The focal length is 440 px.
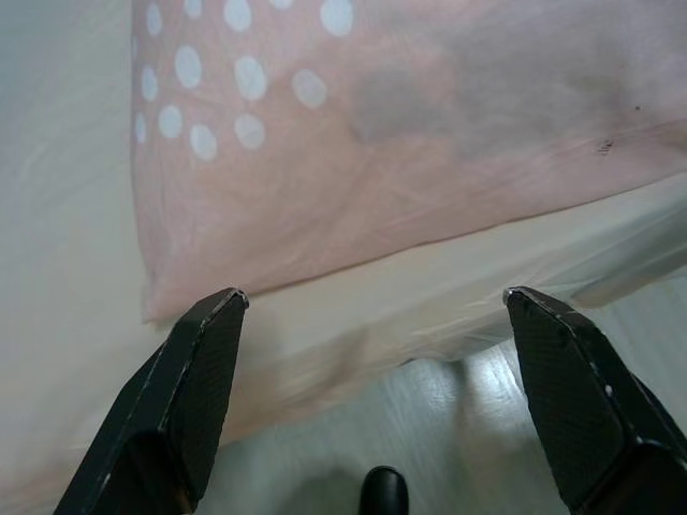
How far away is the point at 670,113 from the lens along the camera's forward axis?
0.201 meters

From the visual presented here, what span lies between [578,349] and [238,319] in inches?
2.91

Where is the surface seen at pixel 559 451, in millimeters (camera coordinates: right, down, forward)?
(41, 37, 82)

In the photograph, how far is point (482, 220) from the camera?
0.240m

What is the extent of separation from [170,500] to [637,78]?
226 mm

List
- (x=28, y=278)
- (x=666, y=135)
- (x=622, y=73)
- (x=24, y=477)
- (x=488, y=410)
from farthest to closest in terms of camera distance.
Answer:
(x=488, y=410) → (x=28, y=278) → (x=24, y=477) → (x=666, y=135) → (x=622, y=73)

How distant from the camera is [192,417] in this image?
0.075 meters

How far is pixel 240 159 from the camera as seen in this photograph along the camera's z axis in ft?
0.612

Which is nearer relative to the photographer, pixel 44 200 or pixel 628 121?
pixel 628 121

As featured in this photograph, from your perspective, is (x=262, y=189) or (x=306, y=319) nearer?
(x=262, y=189)

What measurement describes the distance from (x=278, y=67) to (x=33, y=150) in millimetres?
254

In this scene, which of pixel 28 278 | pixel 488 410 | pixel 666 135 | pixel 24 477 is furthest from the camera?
pixel 488 410

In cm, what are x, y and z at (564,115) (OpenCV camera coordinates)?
(9.9, -6.4, 19.5)

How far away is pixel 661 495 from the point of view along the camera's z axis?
6.4 centimetres

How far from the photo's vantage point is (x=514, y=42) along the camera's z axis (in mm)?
170

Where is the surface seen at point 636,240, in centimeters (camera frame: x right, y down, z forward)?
(17.9, -0.9, 26.5)

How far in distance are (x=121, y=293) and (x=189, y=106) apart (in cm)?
14.7

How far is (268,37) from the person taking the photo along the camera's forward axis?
0.548 ft

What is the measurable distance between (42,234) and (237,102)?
21.1 cm

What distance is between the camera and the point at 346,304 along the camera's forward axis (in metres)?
0.260

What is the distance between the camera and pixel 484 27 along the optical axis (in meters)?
0.165

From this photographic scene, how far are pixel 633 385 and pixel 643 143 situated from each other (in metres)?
0.192

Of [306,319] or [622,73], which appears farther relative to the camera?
[306,319]
